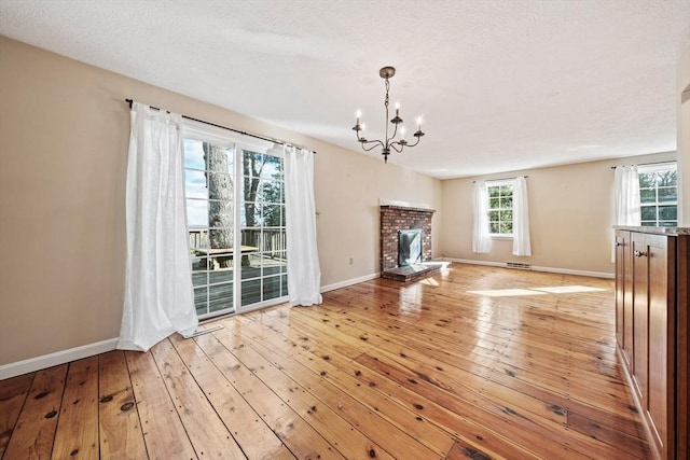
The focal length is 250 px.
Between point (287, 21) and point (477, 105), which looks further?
point (477, 105)

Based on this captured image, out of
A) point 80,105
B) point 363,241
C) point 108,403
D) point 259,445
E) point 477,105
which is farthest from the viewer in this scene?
point 363,241

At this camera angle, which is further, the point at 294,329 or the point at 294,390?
the point at 294,329

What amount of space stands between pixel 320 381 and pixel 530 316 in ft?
8.70

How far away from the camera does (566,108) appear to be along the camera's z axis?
2.79 meters

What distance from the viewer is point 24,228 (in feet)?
5.98

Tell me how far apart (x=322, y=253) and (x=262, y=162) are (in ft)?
5.28

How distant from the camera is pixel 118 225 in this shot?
219cm

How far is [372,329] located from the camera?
8.45ft

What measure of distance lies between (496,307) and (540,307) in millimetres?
557

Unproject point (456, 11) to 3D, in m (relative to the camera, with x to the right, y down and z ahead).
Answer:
(0.68, -1.33, 1.51)

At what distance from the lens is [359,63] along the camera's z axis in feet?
6.63

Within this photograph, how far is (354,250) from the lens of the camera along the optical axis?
4457mm

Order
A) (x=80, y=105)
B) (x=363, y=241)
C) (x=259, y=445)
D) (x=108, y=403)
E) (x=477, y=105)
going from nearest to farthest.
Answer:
(x=259, y=445), (x=108, y=403), (x=80, y=105), (x=477, y=105), (x=363, y=241)

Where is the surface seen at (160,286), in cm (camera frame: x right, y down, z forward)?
(-172, 52, 231)

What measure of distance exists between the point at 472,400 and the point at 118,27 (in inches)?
133

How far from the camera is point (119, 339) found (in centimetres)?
217

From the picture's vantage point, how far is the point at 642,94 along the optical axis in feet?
8.13

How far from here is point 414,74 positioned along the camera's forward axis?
218 cm

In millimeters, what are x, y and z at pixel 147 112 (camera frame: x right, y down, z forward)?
(-1800, -1069, 2260)

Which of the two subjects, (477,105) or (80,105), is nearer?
(80,105)

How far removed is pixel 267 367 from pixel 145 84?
2789 millimetres

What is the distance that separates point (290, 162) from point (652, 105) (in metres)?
4.15
